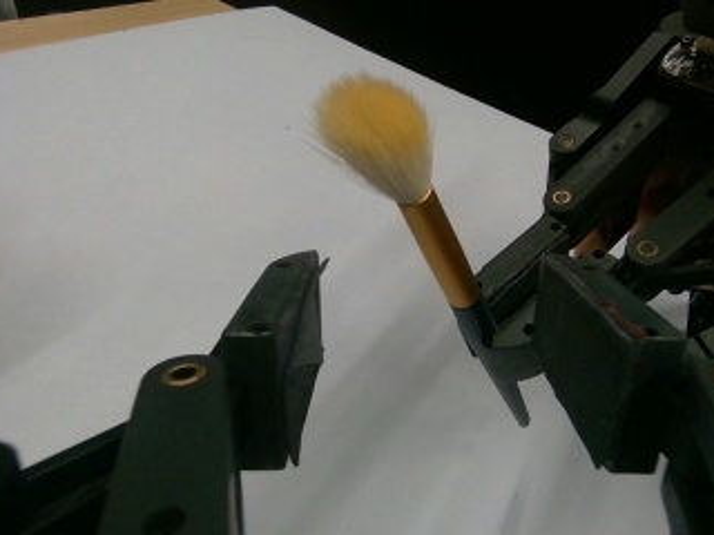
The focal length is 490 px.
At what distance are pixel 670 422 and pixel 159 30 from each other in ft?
1.640

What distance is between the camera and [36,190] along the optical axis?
269 mm

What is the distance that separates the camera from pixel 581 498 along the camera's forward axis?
199 millimetres

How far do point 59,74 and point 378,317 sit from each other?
299mm

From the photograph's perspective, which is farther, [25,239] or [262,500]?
[25,239]

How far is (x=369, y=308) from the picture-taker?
0.254 metres

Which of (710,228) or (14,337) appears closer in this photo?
(710,228)

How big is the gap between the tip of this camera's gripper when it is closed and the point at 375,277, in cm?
15.9

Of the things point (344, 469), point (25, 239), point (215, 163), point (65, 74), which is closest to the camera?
point (344, 469)

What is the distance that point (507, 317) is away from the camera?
12.5 centimetres

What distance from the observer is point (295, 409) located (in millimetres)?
82

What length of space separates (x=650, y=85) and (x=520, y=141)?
300mm

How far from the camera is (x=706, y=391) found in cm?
5.9

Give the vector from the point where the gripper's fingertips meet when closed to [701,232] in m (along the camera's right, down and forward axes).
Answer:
(0.070, -0.016, 0.002)

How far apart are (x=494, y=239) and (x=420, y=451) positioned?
0.165 metres

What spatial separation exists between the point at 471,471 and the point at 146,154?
26.3 cm

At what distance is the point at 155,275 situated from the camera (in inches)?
9.51

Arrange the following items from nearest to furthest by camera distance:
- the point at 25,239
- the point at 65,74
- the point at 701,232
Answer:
1. the point at 701,232
2. the point at 25,239
3. the point at 65,74

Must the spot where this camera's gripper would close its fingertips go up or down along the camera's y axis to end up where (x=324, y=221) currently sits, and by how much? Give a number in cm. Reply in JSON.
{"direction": "up", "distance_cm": 3.6}

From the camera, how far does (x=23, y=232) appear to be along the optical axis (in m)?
0.245

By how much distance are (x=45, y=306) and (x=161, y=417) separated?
0.192 m

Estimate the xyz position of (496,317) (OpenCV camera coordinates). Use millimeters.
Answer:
(37, 13, 125)

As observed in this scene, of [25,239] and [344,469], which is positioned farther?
[25,239]

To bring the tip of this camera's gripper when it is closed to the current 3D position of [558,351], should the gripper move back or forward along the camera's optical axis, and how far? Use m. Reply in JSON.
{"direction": "back", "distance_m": 0.027}

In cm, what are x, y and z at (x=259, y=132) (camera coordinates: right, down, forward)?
(-7.0, -9.8, 35.6)

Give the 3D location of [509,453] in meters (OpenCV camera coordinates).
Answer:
(0.067, 0.082, 0.208)

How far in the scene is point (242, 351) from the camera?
7.4cm
